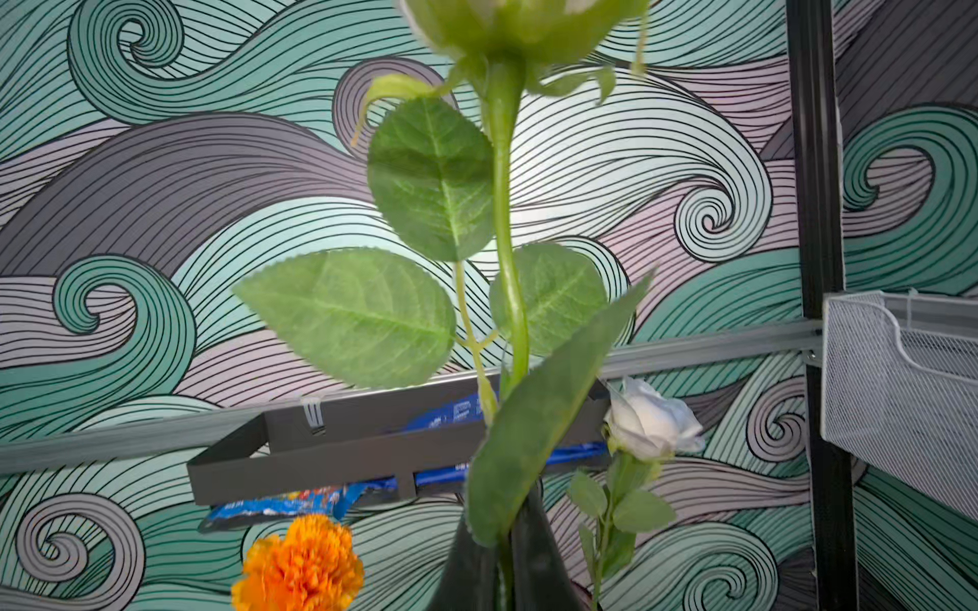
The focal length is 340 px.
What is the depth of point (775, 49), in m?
0.441
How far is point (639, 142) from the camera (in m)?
0.448
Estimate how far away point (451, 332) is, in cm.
9.8
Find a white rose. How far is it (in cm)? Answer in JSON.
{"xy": [653, 425], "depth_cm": 26.2}
